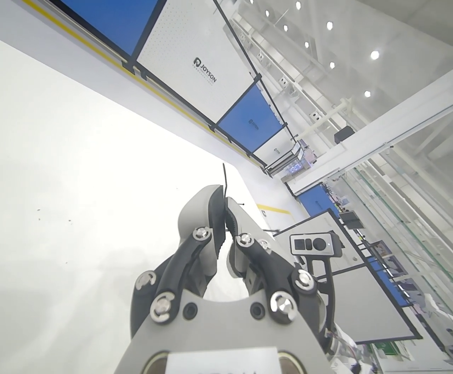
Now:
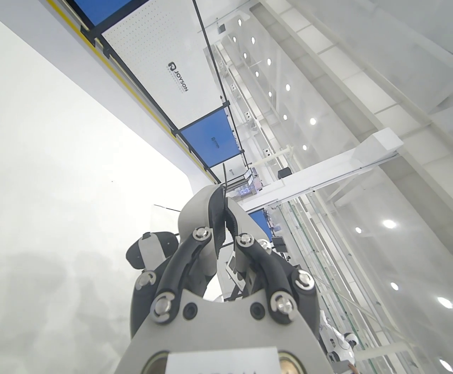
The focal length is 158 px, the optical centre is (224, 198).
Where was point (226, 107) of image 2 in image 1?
[258, 82]
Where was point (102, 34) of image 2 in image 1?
[137, 60]
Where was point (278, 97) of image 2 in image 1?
[318, 43]
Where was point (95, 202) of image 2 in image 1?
[172, 210]
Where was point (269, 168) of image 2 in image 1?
[320, 134]
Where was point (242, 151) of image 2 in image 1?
[284, 125]
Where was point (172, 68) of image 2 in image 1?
[197, 64]
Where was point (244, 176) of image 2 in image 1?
[292, 152]
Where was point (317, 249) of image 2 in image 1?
[407, 220]
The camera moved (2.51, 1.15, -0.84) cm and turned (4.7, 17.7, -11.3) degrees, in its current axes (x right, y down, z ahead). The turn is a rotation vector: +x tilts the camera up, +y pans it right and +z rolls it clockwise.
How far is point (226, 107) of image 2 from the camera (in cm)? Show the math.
Match in image 1: (258, 82)
Lens distortion: small
Corrected for the turn = (258, 82) rotated by (-4.7, -17.7, 11.3) degrees = (227, 108)
Parallax in x = 227 - 226 = 1 px, too small to triangulate
Depth by eye ≈ 239.7 cm
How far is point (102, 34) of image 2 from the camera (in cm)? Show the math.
Match in image 1: (137, 60)
Lens distortion: small
Corrected for the turn = (137, 60) rotated by (-4.7, -17.7, 11.3) degrees = (105, 34)
Parallax in x = 105 - 102 = 3 px, too small to triangulate
Depth by eye ≈ 148.8 cm
